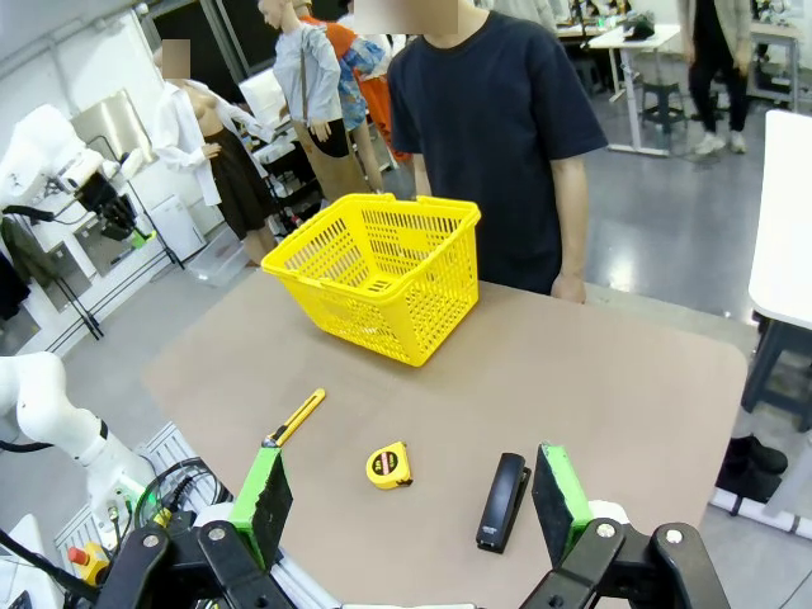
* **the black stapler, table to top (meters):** 0.053
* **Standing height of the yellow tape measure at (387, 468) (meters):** 0.023
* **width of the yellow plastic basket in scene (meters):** 0.344
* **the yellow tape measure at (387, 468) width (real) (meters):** 0.061
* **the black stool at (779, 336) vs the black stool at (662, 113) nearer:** black stool at (779, 336)
